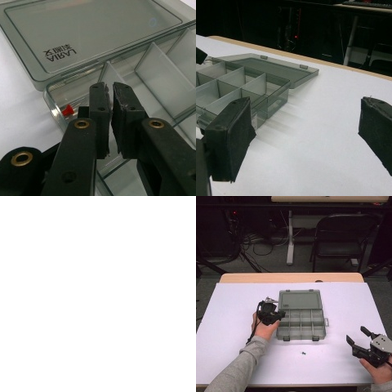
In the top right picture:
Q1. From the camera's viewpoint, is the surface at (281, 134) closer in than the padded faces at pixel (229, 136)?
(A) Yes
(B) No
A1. B

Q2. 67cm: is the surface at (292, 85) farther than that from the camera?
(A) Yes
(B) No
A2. B

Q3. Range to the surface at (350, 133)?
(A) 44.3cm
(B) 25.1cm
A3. B

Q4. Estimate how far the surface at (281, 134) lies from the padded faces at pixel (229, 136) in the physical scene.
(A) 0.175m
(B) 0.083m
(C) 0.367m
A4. A

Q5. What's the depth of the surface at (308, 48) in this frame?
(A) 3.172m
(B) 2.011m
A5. B

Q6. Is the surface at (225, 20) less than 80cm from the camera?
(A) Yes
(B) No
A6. B

